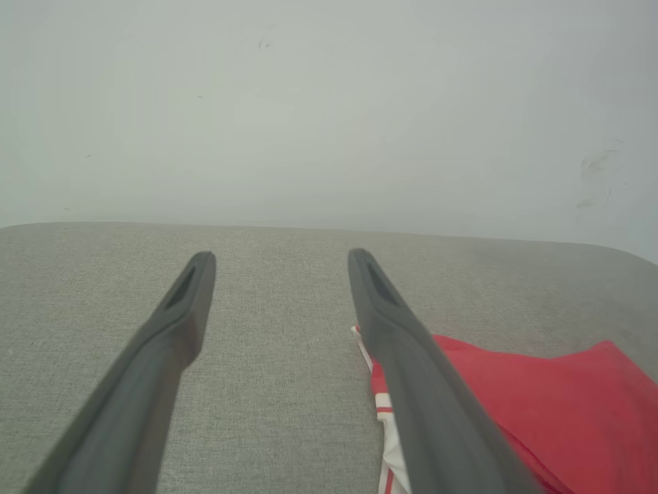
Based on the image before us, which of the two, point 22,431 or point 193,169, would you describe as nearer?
point 22,431

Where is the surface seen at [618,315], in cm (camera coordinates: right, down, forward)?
(34.2, 8.1, 42.0)

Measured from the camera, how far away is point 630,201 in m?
0.851

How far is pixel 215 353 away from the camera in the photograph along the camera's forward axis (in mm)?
278

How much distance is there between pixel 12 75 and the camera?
0.493 m

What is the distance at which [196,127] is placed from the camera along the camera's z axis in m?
0.588

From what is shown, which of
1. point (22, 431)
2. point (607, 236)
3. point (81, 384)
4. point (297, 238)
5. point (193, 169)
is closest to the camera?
point (22, 431)

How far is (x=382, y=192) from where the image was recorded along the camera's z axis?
2.359ft

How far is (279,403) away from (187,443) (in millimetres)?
67

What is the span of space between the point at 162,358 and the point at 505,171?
0.818 m

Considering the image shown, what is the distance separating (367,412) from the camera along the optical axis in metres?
0.258

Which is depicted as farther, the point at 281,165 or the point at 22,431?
the point at 281,165

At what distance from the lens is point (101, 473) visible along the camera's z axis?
48 mm

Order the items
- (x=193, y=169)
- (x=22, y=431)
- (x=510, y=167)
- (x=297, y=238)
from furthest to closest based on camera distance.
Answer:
(x=510, y=167) > (x=193, y=169) > (x=297, y=238) > (x=22, y=431)

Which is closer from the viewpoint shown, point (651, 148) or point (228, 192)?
point (228, 192)

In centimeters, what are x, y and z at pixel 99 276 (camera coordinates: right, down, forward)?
(-25.0, 3.2, 34.5)

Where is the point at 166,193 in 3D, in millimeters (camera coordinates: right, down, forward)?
(-322, -107, 639)

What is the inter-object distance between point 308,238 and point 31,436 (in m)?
0.363

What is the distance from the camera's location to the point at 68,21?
1.552ft

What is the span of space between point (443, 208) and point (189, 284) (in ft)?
2.444

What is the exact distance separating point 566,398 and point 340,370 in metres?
0.155

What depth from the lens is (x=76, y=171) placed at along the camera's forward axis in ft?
1.937
